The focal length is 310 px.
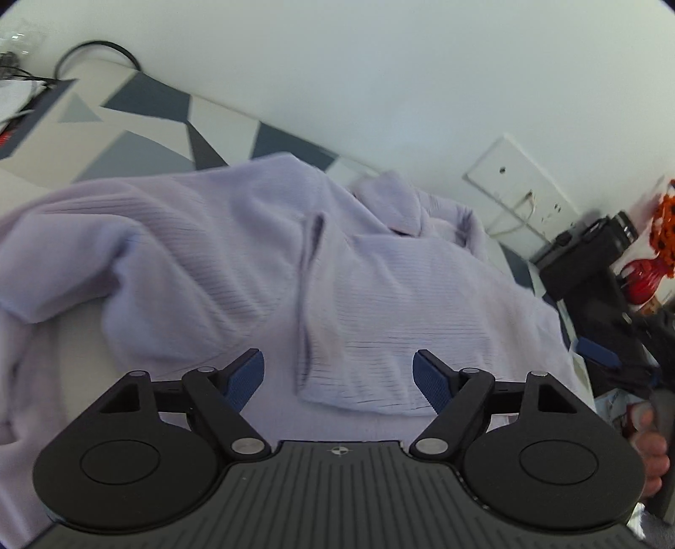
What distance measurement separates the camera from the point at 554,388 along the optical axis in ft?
0.252

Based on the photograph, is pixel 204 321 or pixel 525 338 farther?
pixel 525 338

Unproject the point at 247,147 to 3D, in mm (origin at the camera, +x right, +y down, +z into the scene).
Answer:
(-100, -142, 311)

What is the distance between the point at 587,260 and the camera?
1.560ft

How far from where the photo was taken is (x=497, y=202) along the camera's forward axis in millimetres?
459

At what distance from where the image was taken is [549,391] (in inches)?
3.09

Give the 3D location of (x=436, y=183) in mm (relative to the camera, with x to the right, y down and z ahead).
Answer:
(140, -138, 431)

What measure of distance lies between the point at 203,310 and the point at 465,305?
0.242m

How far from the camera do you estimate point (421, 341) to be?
0.854ft

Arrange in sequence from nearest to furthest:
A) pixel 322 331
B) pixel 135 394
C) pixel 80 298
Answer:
1. pixel 135 394
2. pixel 80 298
3. pixel 322 331

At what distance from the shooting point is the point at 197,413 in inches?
2.88

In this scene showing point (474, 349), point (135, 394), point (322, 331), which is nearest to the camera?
point (135, 394)

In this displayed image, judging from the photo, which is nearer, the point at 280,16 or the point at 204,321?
the point at 204,321

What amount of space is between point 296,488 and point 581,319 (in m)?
0.729

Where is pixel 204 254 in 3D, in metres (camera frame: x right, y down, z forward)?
(-0.088, -0.016, 0.192)

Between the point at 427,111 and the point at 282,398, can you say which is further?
the point at 427,111

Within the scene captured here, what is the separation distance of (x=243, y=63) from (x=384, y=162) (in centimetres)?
22.3

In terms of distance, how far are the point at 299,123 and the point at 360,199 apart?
14.1 centimetres

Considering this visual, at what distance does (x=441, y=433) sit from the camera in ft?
0.211

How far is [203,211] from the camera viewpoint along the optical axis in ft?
0.694

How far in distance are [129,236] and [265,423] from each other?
0.129 m

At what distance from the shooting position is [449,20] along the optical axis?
9.51 inches

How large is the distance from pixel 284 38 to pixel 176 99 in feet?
0.465
